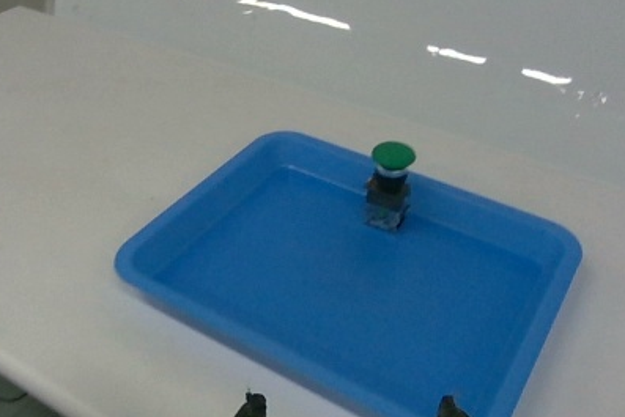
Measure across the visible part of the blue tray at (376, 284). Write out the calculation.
Real size ≈ 32.2 cm
Edge pixels: (182, 197), (536, 356)
Apparent size = √((536 − 182)² + (356 − 197)²) = 388 px
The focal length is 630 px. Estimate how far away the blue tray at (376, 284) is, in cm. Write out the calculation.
Depth = focal length × real size ÷ apparent size = 630 × 32.2 ÷ 388 = 52.3 cm
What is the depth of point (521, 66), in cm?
66.0
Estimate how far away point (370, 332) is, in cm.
48.6
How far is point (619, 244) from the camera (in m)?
0.569
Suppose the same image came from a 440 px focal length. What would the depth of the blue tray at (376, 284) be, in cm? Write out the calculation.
Depth = focal length × real size ÷ apparent size = 440 × 32.2 ÷ 388 = 36.5 cm
